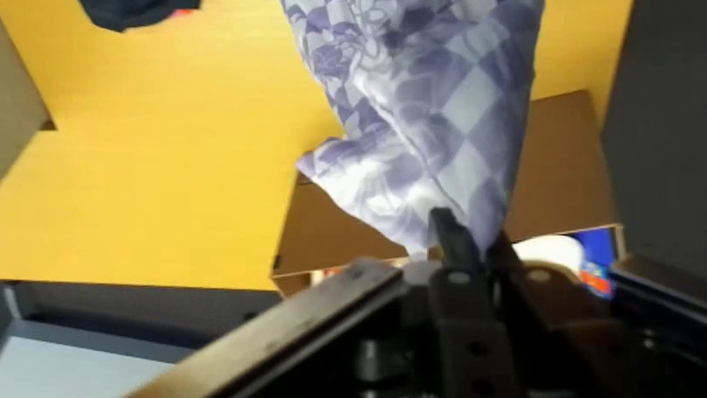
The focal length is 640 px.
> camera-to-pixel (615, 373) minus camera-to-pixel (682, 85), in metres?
-1.5 m
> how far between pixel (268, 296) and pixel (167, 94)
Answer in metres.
1.7 m
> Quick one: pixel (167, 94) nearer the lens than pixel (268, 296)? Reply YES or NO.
YES
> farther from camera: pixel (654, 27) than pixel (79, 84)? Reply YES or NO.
YES
